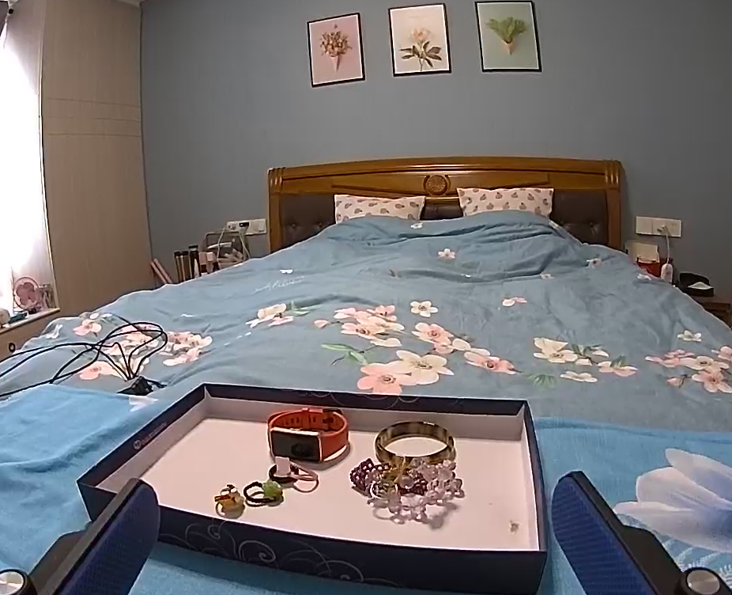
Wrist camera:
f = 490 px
Determine whether the spot at (187, 248) or the spot at (194, 500) is closer to the camera.
Answer: the spot at (194, 500)
Farther one, the spot at (302, 20) or the spot at (122, 377)?
Answer: the spot at (302, 20)
From the camera, how far is the spot at (241, 168)?
Answer: 2.68 meters
